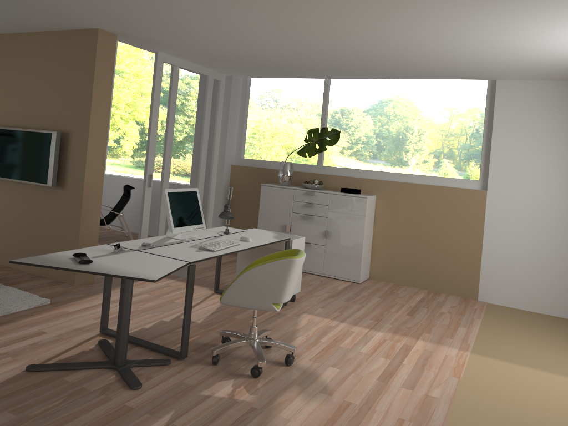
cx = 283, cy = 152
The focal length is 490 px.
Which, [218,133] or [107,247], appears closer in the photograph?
[107,247]

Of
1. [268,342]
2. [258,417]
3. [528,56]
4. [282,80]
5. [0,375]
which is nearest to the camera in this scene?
[258,417]

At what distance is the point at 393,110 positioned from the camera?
6.46 metres

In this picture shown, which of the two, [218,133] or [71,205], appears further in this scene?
[218,133]

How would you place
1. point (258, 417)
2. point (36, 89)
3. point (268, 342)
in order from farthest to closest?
point (36, 89) > point (268, 342) > point (258, 417)

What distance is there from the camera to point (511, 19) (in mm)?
3547

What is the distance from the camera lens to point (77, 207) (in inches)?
196

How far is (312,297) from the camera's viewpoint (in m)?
5.28

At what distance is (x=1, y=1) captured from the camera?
4287 mm

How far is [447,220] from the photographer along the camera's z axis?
5982 millimetres

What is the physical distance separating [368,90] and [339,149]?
896 mm

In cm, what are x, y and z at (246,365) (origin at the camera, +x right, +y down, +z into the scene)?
(-26, 150, 343)

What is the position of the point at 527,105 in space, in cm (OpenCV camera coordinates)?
(282, -55, 564)

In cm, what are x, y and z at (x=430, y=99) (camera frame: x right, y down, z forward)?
(188, -68, 625)

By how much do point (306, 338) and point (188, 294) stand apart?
1202 mm

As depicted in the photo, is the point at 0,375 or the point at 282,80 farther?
the point at 282,80

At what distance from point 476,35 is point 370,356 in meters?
2.72

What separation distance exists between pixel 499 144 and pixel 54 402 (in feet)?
16.7

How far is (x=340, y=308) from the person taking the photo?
4.99 meters

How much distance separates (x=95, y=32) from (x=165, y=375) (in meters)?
3.44

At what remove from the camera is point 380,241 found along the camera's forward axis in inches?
250

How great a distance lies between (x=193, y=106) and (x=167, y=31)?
1.91 meters

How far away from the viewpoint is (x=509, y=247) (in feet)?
18.6
